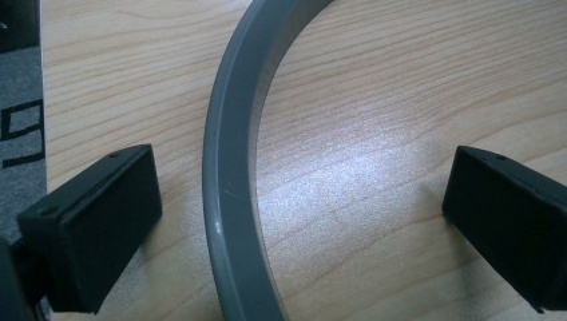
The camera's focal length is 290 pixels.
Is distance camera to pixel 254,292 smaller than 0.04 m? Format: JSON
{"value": false}
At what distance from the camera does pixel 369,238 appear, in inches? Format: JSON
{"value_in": 3.6}
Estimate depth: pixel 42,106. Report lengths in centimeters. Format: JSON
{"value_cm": 82.7}
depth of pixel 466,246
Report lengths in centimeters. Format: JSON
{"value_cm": 9.2}
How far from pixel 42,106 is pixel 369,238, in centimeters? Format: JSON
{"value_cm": 104.4}
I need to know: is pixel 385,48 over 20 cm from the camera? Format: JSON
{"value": false}
